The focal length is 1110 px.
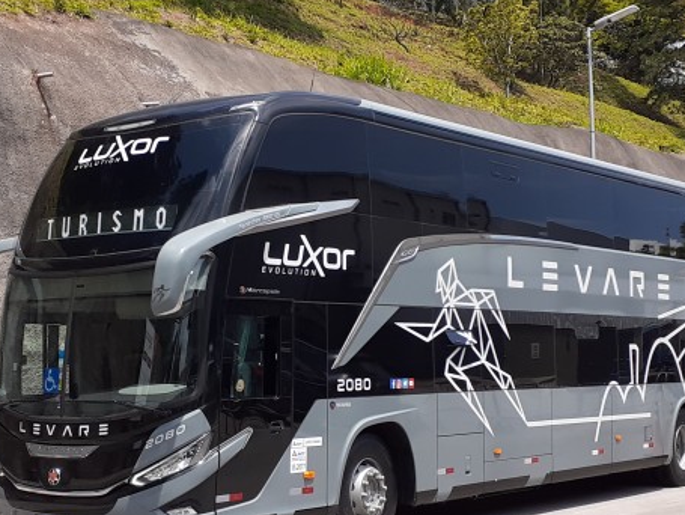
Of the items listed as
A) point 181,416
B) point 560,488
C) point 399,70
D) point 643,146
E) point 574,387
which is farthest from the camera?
point 643,146

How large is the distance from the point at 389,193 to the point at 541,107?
3249 cm

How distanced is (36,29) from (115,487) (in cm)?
1106

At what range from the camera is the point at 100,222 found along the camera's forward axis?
992 centimetres

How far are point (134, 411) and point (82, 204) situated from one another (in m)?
2.11

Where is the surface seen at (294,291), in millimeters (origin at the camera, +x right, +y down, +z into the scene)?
(-442, 310, 10171)

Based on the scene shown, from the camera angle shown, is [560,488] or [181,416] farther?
[560,488]

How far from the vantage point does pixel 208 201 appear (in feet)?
31.3

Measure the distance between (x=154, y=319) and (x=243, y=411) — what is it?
1.13 m

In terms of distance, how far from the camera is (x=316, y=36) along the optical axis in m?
36.9

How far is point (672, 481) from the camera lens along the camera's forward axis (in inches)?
642

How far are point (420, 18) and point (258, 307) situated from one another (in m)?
48.9

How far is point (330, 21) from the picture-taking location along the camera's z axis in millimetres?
42626

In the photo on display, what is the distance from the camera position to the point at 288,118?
33.9 feet

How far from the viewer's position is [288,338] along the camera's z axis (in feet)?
33.1

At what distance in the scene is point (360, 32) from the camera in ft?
144

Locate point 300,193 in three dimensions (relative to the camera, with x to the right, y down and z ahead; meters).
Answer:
(-0.39, -0.60, 10.33)

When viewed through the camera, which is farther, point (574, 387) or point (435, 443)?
point (574, 387)

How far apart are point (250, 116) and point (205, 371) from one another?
236cm

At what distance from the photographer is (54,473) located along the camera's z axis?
9462 millimetres

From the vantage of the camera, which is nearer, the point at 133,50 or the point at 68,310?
the point at 68,310

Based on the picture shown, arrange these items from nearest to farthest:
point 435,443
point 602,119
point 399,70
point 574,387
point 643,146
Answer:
1. point 435,443
2. point 574,387
3. point 399,70
4. point 643,146
5. point 602,119

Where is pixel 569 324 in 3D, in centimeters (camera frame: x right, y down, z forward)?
(287, 85, 1402)
